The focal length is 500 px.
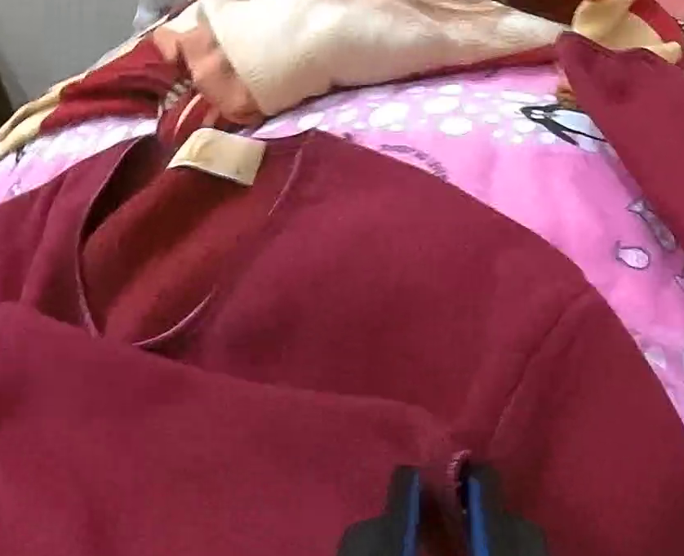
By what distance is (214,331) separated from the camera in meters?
0.171

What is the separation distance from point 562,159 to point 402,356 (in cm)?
11.0

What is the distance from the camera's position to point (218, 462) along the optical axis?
0.136 meters

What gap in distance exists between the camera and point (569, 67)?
7.29 inches

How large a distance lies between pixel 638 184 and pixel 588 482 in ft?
0.364

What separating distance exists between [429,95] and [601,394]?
17.4 cm

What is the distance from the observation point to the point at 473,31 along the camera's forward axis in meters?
0.249

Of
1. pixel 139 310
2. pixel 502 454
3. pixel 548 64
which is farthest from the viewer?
pixel 548 64

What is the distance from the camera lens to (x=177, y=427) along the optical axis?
0.481ft

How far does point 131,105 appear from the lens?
30.9 cm

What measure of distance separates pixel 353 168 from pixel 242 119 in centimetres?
10.0

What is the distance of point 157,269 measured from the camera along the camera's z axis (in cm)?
19.2

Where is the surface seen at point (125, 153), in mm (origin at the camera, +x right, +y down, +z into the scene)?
(-107, -63, 225)

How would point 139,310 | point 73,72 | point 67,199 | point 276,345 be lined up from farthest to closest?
point 73,72 > point 67,199 > point 139,310 > point 276,345

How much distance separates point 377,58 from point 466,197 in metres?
0.128

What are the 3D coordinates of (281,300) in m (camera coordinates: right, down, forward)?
(-0.020, 0.007, 0.163)

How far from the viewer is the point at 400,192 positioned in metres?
0.166

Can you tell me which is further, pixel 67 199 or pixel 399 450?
pixel 67 199

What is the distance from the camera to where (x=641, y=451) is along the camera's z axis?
0.369 ft

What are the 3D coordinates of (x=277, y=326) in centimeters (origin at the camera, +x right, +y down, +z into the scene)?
(-2.1, 1.5, 16.1)

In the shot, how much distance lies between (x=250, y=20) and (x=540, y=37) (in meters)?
0.162

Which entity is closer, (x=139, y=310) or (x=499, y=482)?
(x=499, y=482)

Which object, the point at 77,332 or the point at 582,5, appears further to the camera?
the point at 582,5
